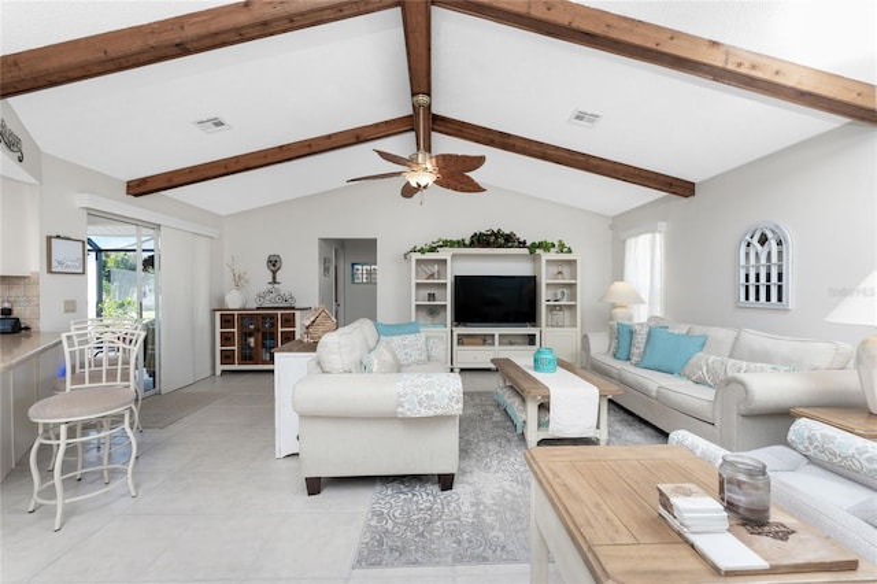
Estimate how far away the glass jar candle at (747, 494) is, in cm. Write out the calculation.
Edge pixels: (745, 454), (745, 523)
Actual size: about 17.1 cm
Size in the image = 523 - 454 = 69 px
Focal length: about 400 px
Depth = focal length * actual size / size in the image = 400 * 17.1 / 69 = 99.1 cm
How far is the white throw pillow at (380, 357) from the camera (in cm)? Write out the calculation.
Edge pixels: (362, 363), (399, 363)
Actual size: about 27.7 cm
Size in the image = 399 - 362 = 37 px
Depth = focal length * actual size / size in the image = 400 * 27.7 / 37 = 299.5 cm
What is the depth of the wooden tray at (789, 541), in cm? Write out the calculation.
Edge pixels: (720, 573), (858, 568)
Actual size: about 30.7 cm
Size in the image = sqrt((858 - 720)^2 + (573 - 568)^2) = 138 px
Depth = focal length * actual size / size in the image = 400 * 30.7 / 138 = 89.0 cm
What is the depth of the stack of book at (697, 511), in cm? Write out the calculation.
Edge pixels: (658, 484), (723, 532)
Actual size: about 18.9 cm
Size in the image = sqrt((723 - 658)^2 + (532 - 484)^2) = 81 px
Depth = focal length * actual size / size in the image = 400 * 18.9 / 81 = 93.3 cm
